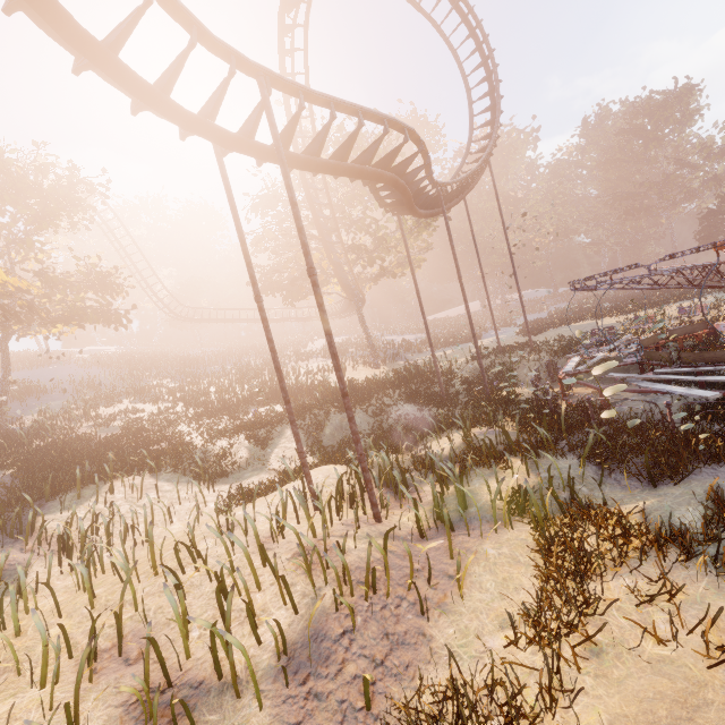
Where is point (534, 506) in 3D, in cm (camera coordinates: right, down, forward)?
(331, 278, 699)

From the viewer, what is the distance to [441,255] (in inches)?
2675

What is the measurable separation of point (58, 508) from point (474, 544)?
12.8 m

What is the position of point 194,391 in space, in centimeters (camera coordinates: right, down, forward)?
(-1196, 205, 2578)

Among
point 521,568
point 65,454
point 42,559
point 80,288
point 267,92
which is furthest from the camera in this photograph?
point 80,288

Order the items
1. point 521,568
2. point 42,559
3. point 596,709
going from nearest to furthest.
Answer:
point 596,709 → point 521,568 → point 42,559

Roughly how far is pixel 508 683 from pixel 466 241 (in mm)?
66900

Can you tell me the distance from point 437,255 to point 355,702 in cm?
7483

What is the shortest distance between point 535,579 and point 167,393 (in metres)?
28.7

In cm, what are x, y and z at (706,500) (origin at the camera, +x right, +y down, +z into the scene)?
(564, 226, 594)

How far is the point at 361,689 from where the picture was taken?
174 inches

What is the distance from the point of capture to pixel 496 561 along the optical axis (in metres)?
6.07

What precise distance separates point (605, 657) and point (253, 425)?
1477 centimetres

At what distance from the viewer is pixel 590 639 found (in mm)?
4184

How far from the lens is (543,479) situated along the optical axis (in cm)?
845

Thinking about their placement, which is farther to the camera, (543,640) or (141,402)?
(141,402)

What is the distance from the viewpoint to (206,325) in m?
58.7

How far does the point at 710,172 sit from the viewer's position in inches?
1886

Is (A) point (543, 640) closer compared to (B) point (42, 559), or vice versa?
(A) point (543, 640)

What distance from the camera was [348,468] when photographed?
459 inches

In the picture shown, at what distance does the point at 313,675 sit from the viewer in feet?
15.2

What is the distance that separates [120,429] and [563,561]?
67.4 feet

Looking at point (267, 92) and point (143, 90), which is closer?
point (143, 90)
